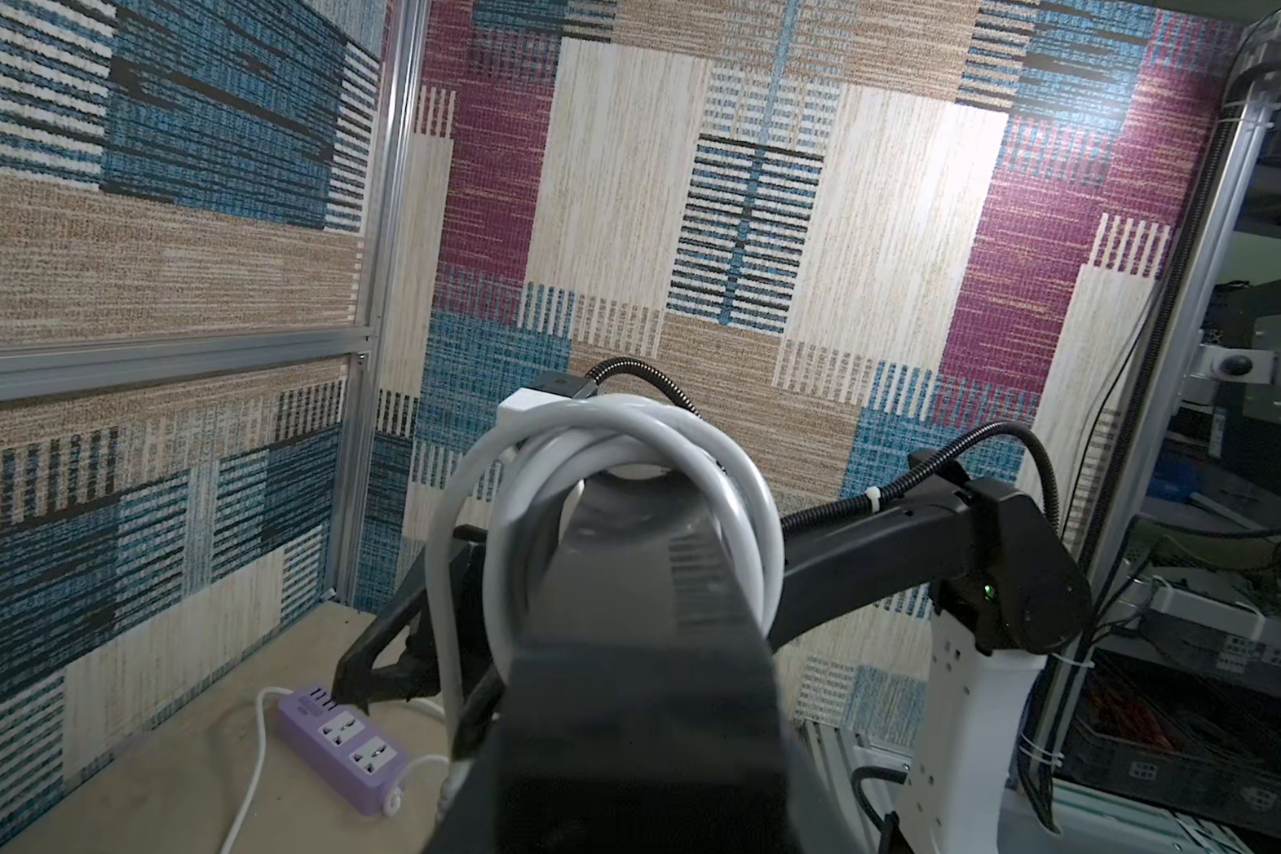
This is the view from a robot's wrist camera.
What's the range from the camera to the lilac power strip? Tell me briefly.
56.7cm.

Check the length of the lilac power strip. Answer in a sentence.
My estimate is 16.4cm.

